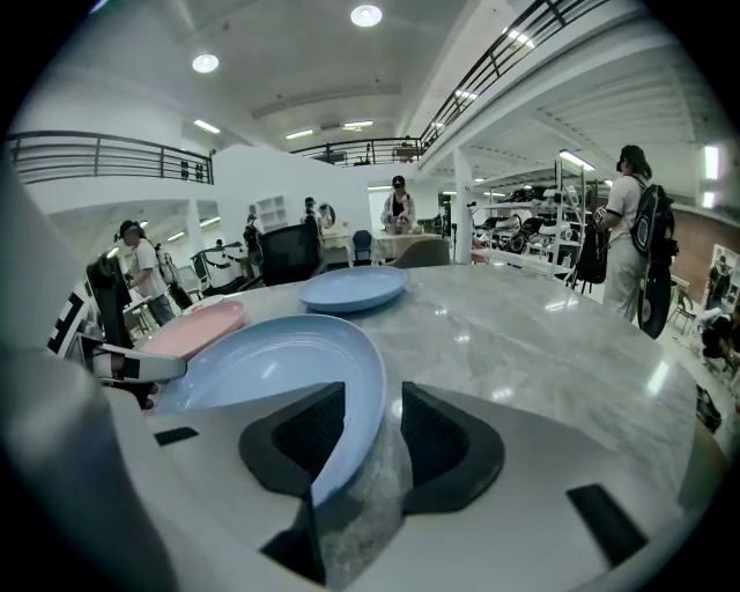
Find the distance between the surface at (286, 198) and the camera. Give it in cm.

331 cm.

Find the distance between the surface at (305, 355) and the camera. Give it in cm.

16 cm.

Find the distance between the surface at (345, 243) and the camera. Give it in cm.

366 cm.

Find the distance between the surface at (308, 333) and the camera. Give it in cm.

18 cm.

Find the distance between the surface at (406, 217) and the camera. Give it in cm.

215 cm.

